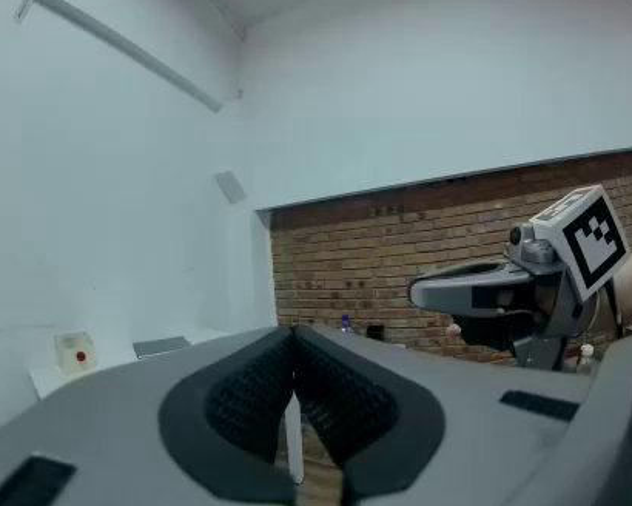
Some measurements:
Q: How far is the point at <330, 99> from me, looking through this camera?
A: around 1.37 meters
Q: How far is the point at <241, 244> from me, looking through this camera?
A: around 1.49 meters
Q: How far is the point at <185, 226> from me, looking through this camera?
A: around 1.15 meters
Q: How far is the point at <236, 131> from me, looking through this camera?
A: around 1.51 meters
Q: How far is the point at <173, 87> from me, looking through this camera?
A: around 1.01 meters
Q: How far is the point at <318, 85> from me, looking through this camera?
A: around 1.40 meters
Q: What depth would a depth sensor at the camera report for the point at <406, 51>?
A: around 1.19 meters
